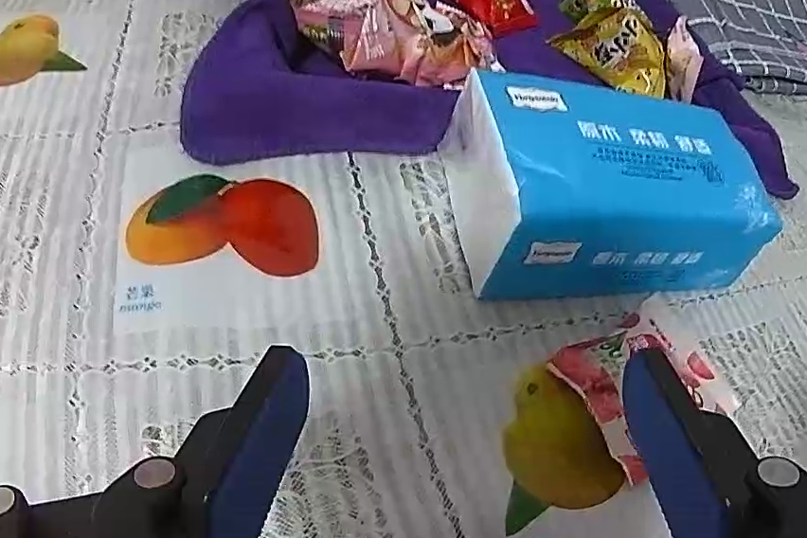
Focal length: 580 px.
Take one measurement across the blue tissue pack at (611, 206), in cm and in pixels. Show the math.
True size ~ 9.8 cm
Opposite edges: (605, 87), (616, 292)
Size in pixels = sqrt((616 - 605)**2 + (292 - 87)**2) = 205 px
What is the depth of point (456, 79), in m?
0.29
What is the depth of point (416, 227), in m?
0.26
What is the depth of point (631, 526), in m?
0.19
